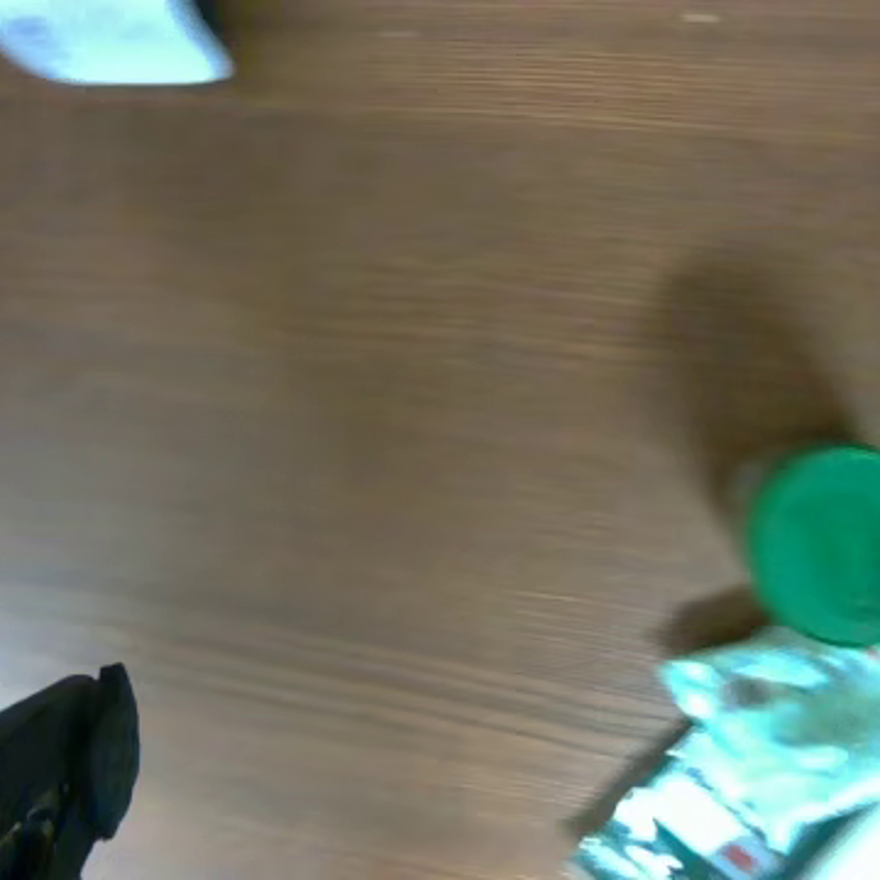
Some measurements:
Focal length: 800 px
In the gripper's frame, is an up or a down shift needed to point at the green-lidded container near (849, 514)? down
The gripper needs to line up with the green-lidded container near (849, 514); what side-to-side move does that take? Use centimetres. 10.8 centimetres to the right
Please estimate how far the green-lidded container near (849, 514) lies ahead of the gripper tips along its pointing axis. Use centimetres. roughly 14.9 centimetres
